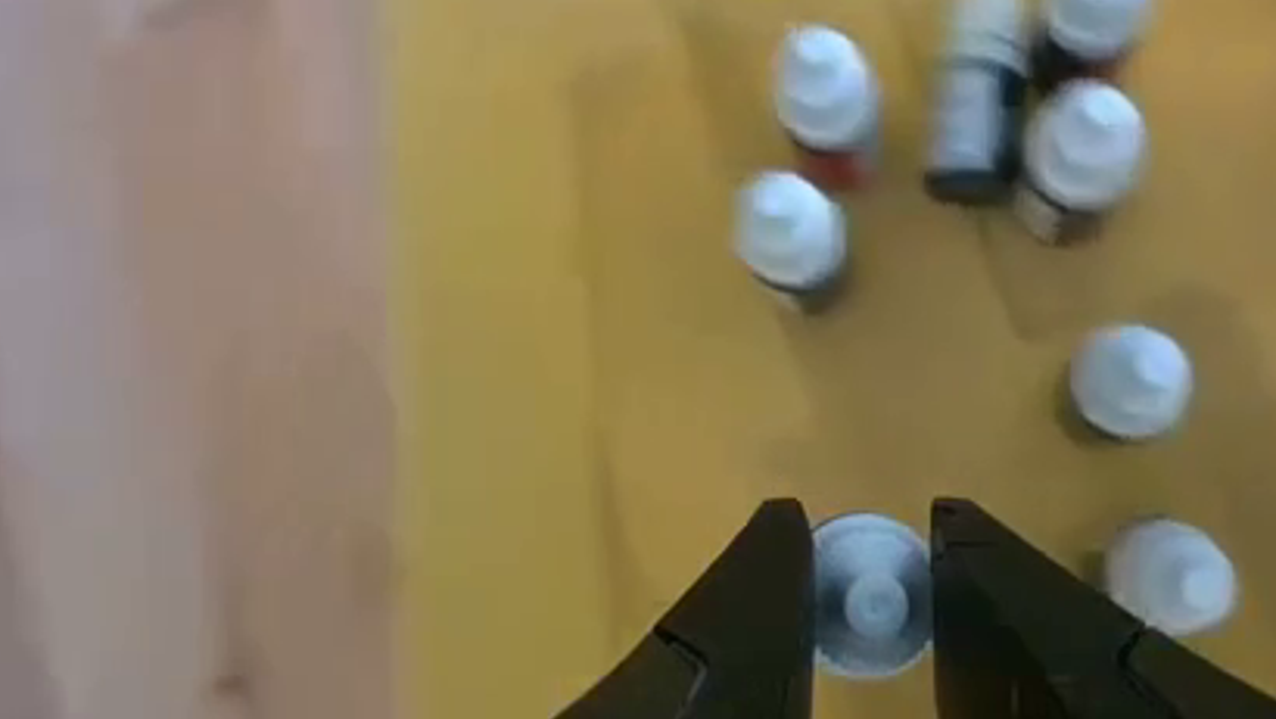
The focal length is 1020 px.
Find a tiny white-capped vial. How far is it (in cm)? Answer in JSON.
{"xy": [785, 216], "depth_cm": 17.2}
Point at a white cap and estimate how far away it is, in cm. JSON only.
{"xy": [1174, 586], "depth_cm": 15.3}
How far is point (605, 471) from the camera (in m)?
0.210
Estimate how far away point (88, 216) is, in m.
0.234
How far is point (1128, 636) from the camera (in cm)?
7.5
